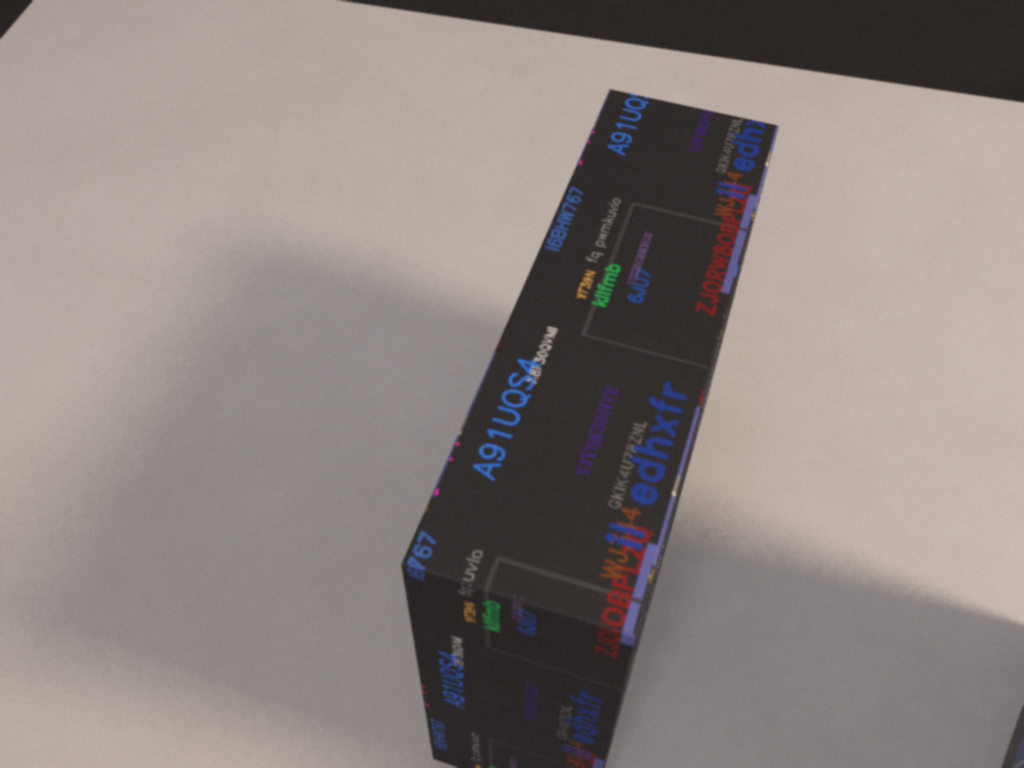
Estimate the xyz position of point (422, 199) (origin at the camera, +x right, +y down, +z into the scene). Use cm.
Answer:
(-4.7, -9.7, 56.5)

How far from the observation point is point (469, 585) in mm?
265

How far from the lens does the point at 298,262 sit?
53.7 centimetres

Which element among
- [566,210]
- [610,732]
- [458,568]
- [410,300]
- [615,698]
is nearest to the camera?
[458,568]

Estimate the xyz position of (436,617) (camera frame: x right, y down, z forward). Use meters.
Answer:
(-0.020, 0.062, 0.287)

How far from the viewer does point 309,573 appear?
0.44 m

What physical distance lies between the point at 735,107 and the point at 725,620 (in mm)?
314

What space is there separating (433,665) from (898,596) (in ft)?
0.70

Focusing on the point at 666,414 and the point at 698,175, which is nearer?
the point at 666,414

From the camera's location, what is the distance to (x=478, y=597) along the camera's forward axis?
0.880ft

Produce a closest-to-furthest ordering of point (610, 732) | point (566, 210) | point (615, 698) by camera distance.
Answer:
point (615, 698), point (610, 732), point (566, 210)

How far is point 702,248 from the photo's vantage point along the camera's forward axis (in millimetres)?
332

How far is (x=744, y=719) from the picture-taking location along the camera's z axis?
40.2 cm

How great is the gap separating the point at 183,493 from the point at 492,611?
0.753 ft

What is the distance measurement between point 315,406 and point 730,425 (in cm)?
18.6

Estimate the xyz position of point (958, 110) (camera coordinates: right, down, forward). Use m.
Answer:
(0.253, -0.155, 0.610)

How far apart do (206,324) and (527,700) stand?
277 mm

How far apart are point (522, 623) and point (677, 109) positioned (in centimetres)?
19.2

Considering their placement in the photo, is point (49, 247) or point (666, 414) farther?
point (49, 247)

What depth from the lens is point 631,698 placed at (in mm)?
406

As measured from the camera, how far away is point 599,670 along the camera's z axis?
27.9cm

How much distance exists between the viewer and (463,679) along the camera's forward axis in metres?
0.32

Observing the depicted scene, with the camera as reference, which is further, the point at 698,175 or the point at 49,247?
the point at 49,247
